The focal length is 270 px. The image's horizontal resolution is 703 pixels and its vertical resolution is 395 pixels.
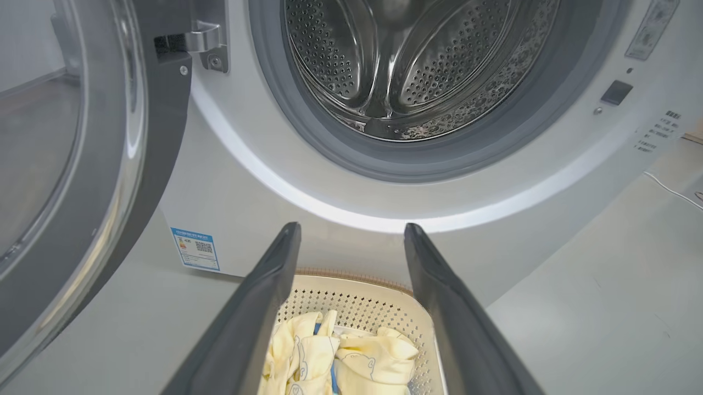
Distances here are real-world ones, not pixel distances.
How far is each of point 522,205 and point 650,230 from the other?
1.168 metres

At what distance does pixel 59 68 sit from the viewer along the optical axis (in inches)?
5.23

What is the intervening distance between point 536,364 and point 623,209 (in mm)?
982

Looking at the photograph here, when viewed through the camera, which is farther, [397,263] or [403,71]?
[403,71]

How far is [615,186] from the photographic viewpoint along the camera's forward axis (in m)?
0.307

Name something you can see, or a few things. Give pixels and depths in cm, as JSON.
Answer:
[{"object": "washer", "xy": [385, 219], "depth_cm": 38.0}, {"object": "door", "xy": [110, 164], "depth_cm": 13.7}, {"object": "drum", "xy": [417, 61], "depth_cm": 54.7}]

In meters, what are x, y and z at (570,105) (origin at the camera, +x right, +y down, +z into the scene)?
(0.222, -0.089, 0.265)

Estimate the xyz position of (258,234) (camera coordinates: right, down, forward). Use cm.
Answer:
(-13.4, 6.1, 39.7)

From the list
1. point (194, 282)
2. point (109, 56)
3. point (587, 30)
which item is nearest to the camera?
point (109, 56)

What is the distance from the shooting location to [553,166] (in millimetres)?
311

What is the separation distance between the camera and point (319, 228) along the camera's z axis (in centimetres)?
37.7

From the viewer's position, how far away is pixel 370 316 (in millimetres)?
444

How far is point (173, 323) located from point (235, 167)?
0.304 m

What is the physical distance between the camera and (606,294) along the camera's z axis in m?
0.690

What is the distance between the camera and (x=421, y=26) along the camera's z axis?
509mm

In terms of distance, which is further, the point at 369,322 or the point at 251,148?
the point at 369,322

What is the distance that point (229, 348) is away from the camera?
0.061 metres

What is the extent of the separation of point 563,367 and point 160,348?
2.376 ft
